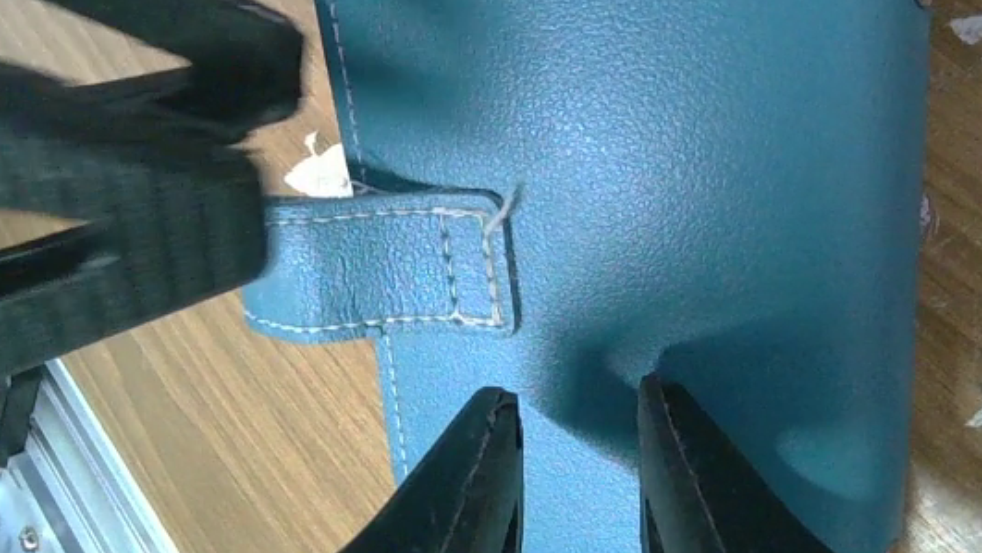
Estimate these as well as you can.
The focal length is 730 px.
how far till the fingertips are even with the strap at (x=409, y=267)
The strap at (x=409, y=267) is 1.4cm ahead.
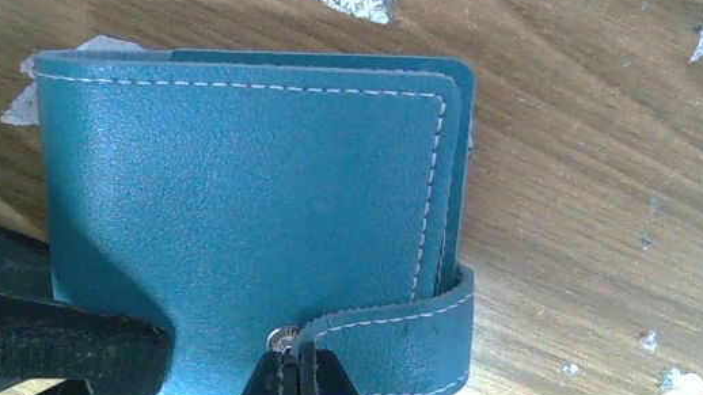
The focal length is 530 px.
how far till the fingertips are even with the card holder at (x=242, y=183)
The card holder at (x=242, y=183) is 1.1cm ahead.
